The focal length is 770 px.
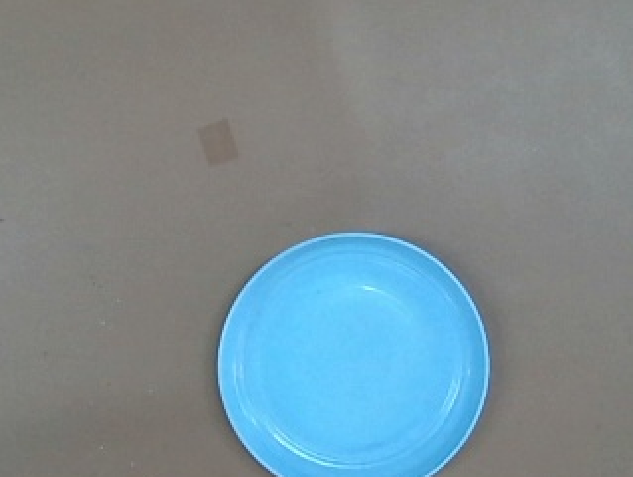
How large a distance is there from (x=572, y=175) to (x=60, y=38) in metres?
0.394

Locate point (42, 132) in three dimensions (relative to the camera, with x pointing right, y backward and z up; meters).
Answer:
(-0.208, -0.582, 0.080)

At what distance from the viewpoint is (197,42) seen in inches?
22.96

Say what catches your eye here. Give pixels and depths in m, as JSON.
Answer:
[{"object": "blue plate", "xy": [354, 362], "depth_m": 0.579}]

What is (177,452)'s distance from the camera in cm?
58.2

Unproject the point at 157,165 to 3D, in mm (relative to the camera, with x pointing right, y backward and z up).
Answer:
(-120, -583, 54)

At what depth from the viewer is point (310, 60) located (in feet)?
1.915

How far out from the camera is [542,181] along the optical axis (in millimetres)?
585

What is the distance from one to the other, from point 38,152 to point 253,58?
0.578 feet

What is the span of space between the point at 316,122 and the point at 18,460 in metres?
0.350

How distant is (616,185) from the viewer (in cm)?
58.5

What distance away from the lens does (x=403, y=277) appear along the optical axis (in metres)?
0.575

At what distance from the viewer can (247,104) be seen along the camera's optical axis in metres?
0.583

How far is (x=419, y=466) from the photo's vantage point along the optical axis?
56.4cm

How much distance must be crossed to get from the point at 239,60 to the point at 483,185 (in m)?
0.203
